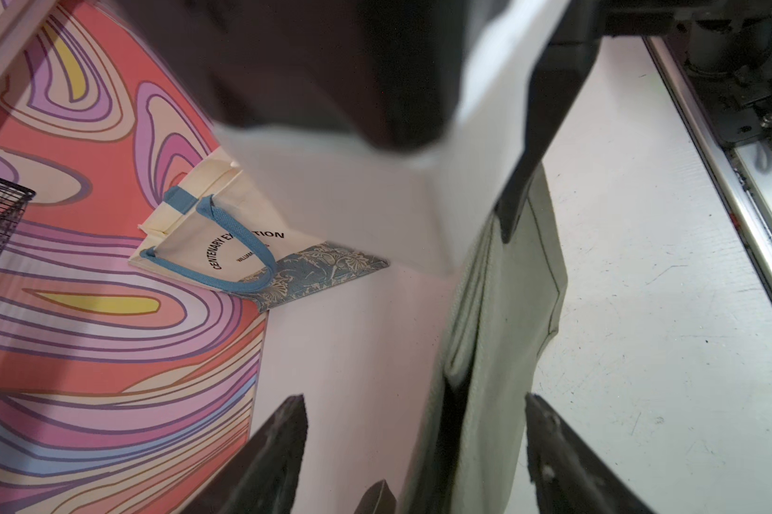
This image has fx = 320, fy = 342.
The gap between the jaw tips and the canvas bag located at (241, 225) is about 39.2 cm.
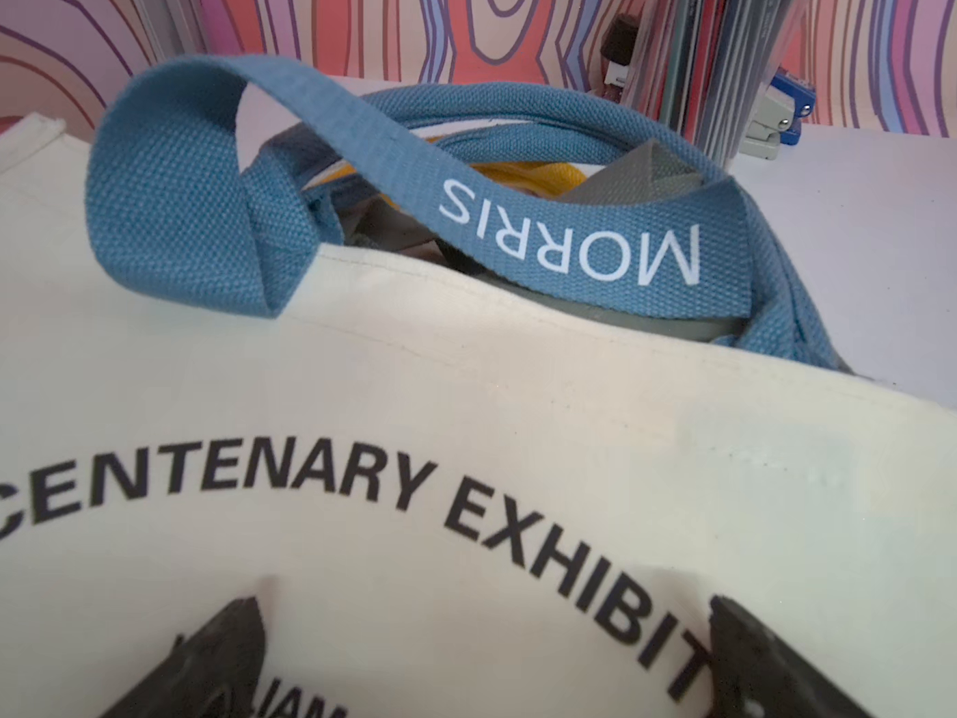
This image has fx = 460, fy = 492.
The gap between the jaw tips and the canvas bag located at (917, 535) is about 10.0 cm.
